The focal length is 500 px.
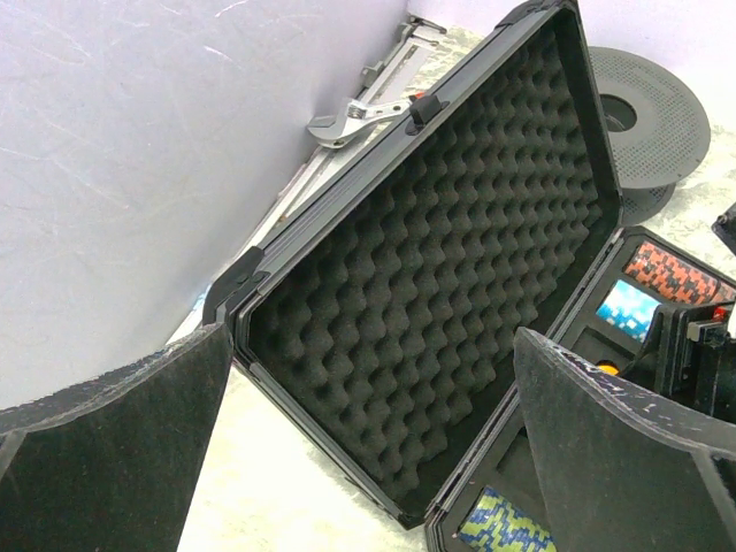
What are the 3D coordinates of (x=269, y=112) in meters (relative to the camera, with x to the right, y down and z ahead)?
(-0.096, -0.160, 0.491)

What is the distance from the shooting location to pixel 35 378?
37.2 centimetres

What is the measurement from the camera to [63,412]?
0.272 ft

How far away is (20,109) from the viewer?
0.277 meters

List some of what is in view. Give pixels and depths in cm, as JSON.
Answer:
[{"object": "briefcase", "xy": [359, 174], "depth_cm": 27.1}]

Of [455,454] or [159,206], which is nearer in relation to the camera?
[455,454]

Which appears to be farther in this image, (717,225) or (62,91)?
(62,91)

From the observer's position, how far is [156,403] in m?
0.105

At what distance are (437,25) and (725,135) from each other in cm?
39.1

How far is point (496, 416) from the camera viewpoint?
1.184 feet

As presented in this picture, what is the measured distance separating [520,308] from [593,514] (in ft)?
1.046

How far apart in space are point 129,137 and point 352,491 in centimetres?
31.1

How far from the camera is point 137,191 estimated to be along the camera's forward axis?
14.94 inches

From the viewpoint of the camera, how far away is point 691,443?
6.3 centimetres

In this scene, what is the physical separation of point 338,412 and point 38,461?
236 mm

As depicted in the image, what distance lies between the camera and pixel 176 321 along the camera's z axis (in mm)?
503

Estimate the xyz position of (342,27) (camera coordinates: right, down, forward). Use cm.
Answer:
(-2.8, -27.4, 54.7)

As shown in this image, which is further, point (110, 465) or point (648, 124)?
point (648, 124)
